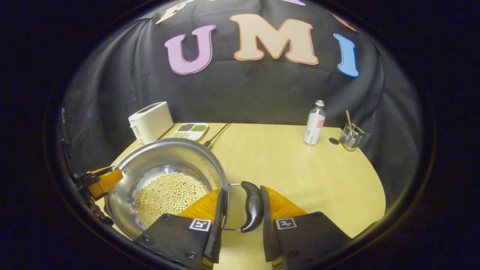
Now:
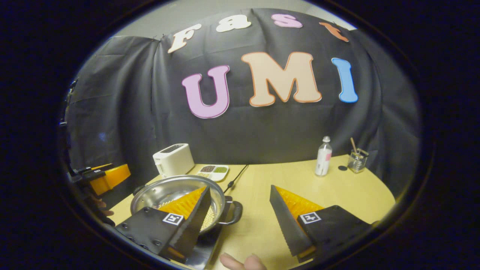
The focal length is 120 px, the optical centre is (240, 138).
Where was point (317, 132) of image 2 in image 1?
[309, 95]
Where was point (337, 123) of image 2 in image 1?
[333, 92]
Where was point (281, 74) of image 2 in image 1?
[274, 33]
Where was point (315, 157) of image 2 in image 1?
[305, 122]
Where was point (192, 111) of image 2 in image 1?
[173, 69]
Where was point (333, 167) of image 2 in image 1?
[324, 138]
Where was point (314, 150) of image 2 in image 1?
[304, 115]
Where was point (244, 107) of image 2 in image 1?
[228, 61]
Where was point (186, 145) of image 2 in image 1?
[164, 103]
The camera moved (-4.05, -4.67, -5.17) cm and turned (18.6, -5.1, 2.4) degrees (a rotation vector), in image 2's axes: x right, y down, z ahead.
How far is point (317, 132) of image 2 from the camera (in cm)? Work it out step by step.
In image 1: (309, 95)
Lens distortion: too large to triangulate
Depth ~ 53.8 cm
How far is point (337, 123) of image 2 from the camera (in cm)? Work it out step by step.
In image 1: (333, 92)
Lens distortion: too large to triangulate
Depth ~ 49.3 cm
